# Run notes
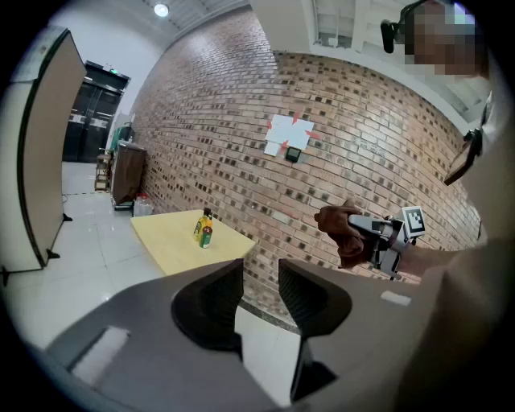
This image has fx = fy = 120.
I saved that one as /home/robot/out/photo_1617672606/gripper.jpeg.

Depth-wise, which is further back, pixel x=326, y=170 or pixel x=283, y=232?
I'd go with pixel x=283, y=232.

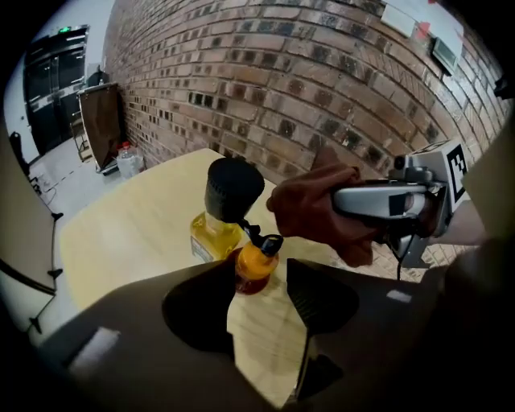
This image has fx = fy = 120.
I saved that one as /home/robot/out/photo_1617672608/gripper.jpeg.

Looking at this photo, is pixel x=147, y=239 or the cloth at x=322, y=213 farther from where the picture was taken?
The farther one is pixel x=147, y=239.

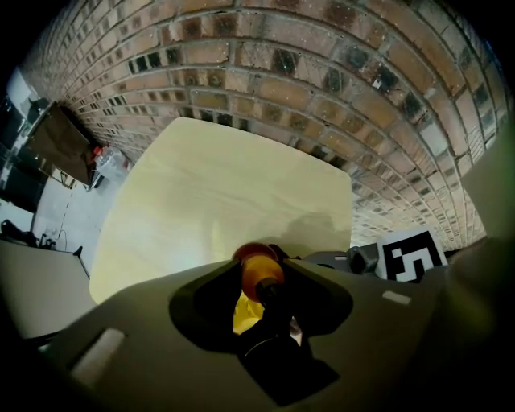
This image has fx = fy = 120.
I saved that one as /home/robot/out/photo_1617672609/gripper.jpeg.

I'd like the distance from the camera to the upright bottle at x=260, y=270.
Looks like 8.6 cm.

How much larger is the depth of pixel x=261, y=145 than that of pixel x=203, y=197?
7.0 cm behind.

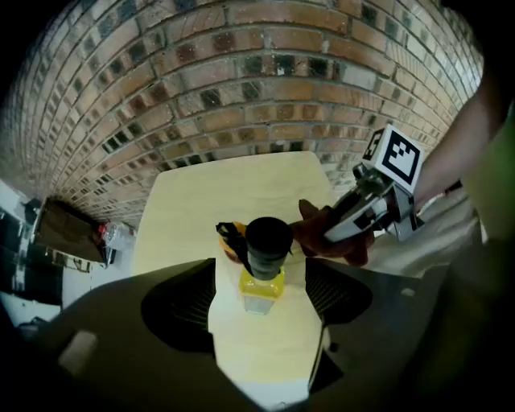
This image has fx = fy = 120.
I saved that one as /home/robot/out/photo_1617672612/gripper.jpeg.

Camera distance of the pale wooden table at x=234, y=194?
Looks like 32.7 cm.

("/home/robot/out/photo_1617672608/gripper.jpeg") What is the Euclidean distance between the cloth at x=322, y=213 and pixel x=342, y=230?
About 2.6 cm apart.

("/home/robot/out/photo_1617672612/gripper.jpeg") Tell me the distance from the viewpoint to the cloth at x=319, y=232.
The cloth at x=319, y=232 sits about 17.3 cm away.

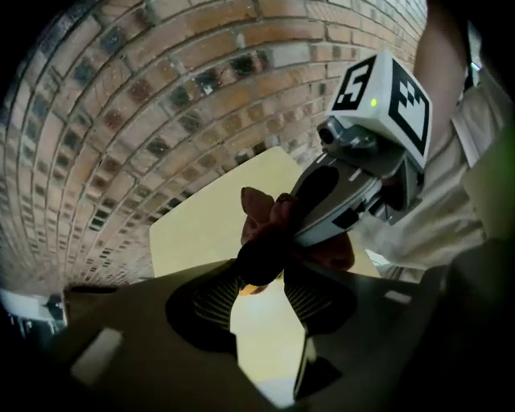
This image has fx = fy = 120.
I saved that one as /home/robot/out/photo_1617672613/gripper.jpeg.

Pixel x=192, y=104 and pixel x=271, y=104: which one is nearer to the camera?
Pixel x=192, y=104, by the look of it.

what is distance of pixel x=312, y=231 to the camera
The depth is 9.7 cm.

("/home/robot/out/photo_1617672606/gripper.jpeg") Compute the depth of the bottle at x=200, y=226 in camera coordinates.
62.6 cm, roughly.

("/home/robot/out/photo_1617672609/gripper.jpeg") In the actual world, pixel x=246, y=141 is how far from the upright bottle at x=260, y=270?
About 31.8 cm, straight-line.

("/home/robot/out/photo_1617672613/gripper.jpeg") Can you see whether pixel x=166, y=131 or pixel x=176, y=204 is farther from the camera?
That's pixel x=176, y=204.

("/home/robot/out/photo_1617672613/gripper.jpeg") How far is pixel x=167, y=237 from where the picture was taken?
36.0 cm or so.

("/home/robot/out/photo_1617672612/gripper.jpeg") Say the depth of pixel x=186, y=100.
About 21.8 cm from the camera.

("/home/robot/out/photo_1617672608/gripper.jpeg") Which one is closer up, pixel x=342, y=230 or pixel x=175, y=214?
Pixel x=342, y=230, it seems.

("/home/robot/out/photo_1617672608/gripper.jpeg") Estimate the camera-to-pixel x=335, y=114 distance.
The camera is 24.8 cm from pixel x=335, y=114.

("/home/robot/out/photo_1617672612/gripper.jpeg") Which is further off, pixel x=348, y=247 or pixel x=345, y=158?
Pixel x=345, y=158 is further away.

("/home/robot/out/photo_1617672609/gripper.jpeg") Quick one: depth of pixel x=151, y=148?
It's roughly 26.2 cm from the lens.

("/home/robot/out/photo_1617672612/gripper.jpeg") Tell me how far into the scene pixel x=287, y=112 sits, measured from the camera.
I'd say 27.9 cm.

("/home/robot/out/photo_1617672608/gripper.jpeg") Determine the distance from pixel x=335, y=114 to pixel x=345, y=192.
About 29.5 cm.

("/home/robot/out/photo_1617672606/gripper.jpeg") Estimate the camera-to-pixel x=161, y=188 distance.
It's 134.6 cm away.

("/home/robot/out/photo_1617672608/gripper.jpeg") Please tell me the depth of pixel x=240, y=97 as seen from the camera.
Maybe 32.7 cm.

